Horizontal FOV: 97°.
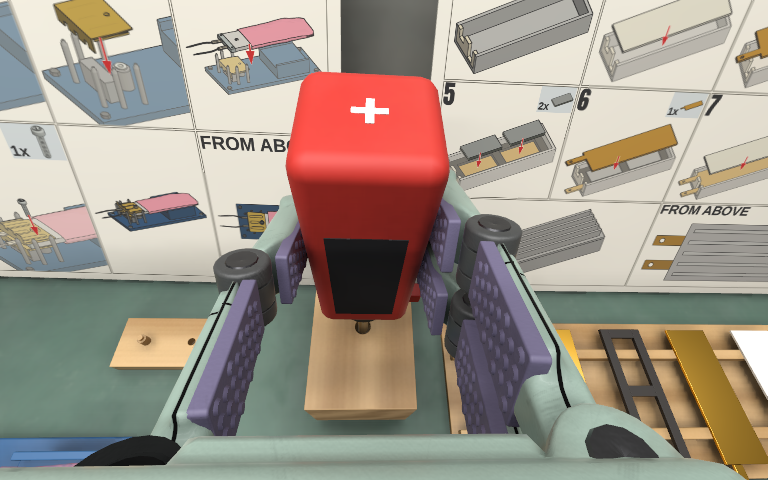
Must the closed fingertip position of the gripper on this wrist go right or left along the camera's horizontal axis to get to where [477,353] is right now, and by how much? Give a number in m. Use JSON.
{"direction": "right", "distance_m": 0.031}

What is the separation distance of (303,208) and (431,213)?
1.38 inches

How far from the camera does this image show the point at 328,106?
91 millimetres

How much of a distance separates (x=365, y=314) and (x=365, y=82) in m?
0.10

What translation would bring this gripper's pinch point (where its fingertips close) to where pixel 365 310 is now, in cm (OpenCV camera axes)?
(-0.2, 3.3, 2.4)

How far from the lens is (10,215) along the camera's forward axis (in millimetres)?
285

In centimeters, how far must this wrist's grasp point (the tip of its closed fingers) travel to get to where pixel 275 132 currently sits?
16.9

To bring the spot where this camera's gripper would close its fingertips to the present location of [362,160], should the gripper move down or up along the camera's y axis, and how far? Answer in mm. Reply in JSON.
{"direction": "up", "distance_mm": 18}

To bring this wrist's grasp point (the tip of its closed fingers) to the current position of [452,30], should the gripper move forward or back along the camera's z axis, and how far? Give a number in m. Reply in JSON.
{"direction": "forward", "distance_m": 0.099}

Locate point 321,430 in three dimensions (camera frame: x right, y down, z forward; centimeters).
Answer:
(-4.9, 14.8, 26.6)

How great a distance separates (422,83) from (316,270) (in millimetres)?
71

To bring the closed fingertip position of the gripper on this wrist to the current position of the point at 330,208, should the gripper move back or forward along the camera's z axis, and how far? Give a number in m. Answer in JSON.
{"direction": "back", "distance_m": 0.039}

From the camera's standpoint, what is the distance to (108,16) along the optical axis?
0.22m

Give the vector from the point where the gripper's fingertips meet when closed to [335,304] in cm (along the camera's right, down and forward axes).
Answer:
(-1.4, 2.9, 1.8)

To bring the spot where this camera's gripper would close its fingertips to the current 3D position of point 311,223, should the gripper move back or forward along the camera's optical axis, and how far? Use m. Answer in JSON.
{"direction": "back", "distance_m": 0.032}

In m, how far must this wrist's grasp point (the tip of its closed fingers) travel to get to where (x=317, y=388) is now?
0.13

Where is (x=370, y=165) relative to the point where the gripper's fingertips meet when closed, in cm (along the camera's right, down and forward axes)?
(0.4, -1.6, -4.8)

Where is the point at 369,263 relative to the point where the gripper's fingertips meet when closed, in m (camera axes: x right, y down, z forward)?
(0.002, 0.009, -0.013)

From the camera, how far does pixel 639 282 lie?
334 millimetres

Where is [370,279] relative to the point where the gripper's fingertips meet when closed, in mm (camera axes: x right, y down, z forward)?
(2, 16, -3)
